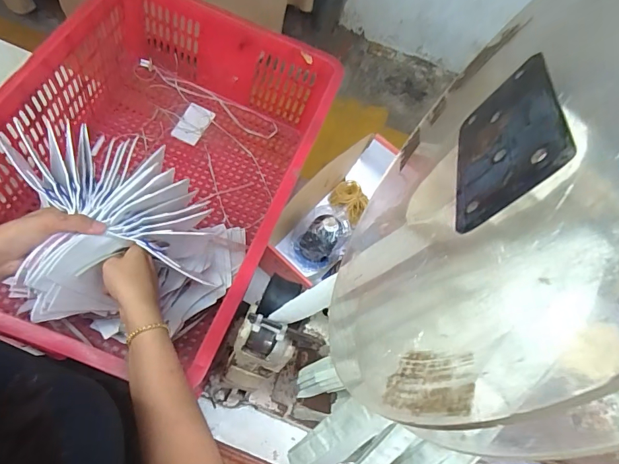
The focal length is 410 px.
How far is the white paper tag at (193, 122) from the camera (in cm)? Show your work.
Edges: (204, 108), (181, 141)
Real span ≈ 8.2 cm
Span in pixels = √((204 - 181)² + (141 - 108)²) = 40 px
Distance from the camera = focal length · real span / span in pixels = 410 · 8.2 / 40 = 84.0 cm
